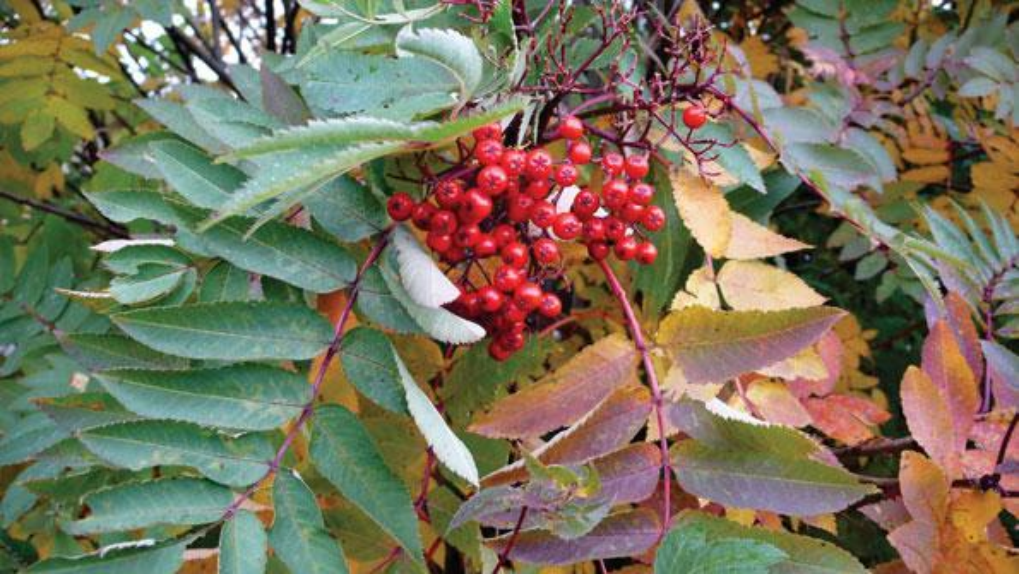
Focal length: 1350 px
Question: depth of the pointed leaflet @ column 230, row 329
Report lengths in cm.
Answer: approx. 37.4 cm

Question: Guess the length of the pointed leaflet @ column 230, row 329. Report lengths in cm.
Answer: approx. 6.2 cm

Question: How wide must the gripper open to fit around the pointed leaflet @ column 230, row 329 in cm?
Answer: approx. 1.6 cm

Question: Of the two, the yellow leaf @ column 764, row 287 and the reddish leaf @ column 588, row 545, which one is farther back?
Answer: the yellow leaf

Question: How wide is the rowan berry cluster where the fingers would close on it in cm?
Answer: approx. 6.9 cm

